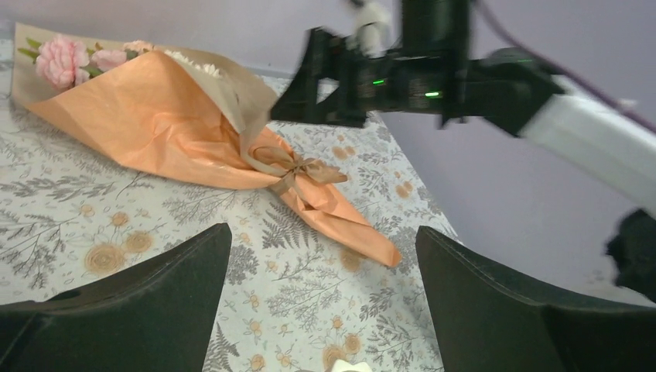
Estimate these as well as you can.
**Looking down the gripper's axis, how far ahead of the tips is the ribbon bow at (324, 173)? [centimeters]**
about 31.8 cm

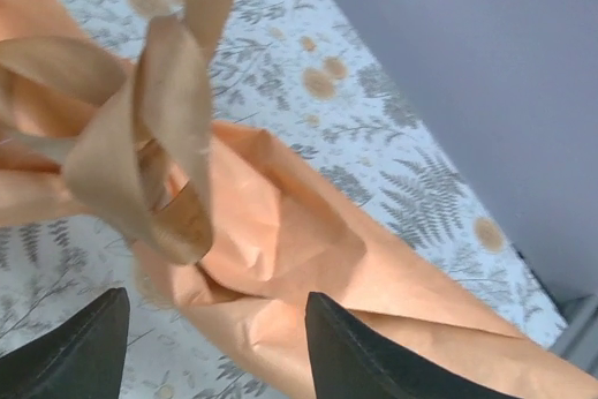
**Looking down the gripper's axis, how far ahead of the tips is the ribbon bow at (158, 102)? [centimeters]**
about 4.4 cm

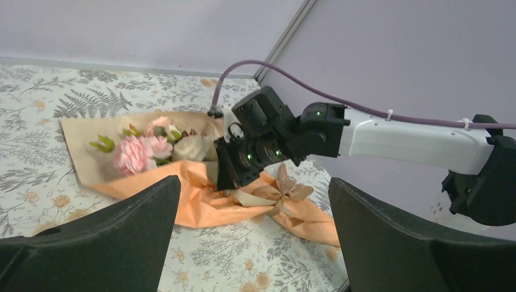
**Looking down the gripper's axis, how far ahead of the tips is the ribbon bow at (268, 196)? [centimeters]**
about 20.9 cm

